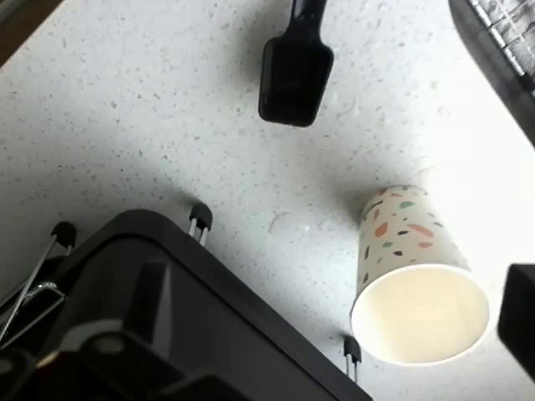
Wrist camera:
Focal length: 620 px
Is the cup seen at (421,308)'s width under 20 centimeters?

Yes.

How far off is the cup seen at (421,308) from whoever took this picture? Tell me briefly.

The estimated depth of the cup seen at (421,308) from the camera is 40.8 centimeters.

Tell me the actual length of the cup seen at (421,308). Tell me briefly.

The maximum extent of the cup seen at (421,308) is roughly 11.9 centimeters.

